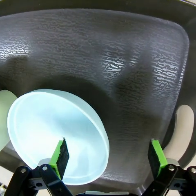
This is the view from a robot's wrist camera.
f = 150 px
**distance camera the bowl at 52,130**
The bowl at 52,130 sits about 16.1 centimetres away.

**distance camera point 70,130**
Point 70,130 sits about 15.8 centimetres away.

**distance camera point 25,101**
Point 25,101 sits about 13.8 centimetres away.

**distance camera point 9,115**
Point 9,115 sits about 13.8 centimetres away.

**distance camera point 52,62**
Point 52,62 sits about 16.7 centimetres away.

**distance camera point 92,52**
Point 92,52 sits about 15.0 centimetres away.

